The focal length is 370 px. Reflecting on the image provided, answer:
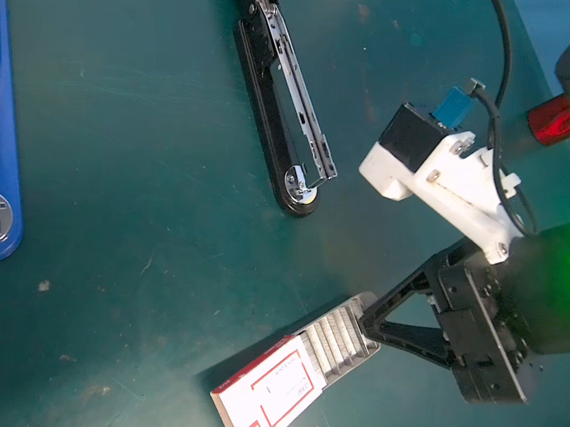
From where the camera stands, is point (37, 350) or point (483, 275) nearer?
point (37, 350)

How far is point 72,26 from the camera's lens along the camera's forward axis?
8.83 inches

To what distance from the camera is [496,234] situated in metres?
0.202

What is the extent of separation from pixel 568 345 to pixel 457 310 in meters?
0.042

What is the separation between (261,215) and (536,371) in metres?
0.166

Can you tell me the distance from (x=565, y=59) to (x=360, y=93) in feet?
0.667

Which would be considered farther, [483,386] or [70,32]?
[70,32]

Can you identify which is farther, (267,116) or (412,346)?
(267,116)

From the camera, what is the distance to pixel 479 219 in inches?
8.02

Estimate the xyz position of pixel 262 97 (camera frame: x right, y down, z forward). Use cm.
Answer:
(-2.0, -8.0, 28.1)

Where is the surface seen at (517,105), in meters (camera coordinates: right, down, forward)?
(0.261, -0.115, 0.494)

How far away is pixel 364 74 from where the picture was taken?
14.40 inches

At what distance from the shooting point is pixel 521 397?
18.1 cm

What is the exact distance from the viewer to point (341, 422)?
0.847ft

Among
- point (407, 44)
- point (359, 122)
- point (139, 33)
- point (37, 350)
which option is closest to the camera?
point (37, 350)

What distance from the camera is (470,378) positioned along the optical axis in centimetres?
19.8

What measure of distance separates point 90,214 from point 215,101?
0.120 meters

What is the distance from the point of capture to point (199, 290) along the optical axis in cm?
22.6

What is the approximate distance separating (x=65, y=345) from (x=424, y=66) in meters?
0.407

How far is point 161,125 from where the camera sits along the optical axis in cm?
24.0

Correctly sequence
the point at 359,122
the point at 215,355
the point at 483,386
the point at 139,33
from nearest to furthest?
the point at 483,386
the point at 215,355
the point at 139,33
the point at 359,122

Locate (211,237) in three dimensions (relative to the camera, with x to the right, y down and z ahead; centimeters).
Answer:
(-5.1, 1.6, 24.0)

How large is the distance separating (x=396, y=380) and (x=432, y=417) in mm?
42
